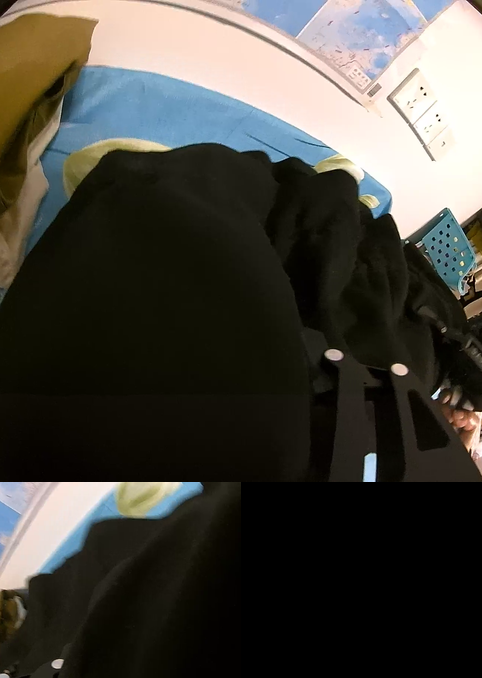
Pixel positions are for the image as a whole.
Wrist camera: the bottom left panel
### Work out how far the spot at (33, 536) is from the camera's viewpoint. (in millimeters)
About 389 mm.

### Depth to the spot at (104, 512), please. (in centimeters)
It's about 34.1 cm away.

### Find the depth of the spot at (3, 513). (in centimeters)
I'd estimate 33.7 cm.

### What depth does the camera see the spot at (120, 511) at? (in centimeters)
33.8 cm from the camera.

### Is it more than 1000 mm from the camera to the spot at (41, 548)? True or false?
false

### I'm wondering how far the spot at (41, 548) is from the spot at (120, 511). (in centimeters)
I'd say 20.8 cm.

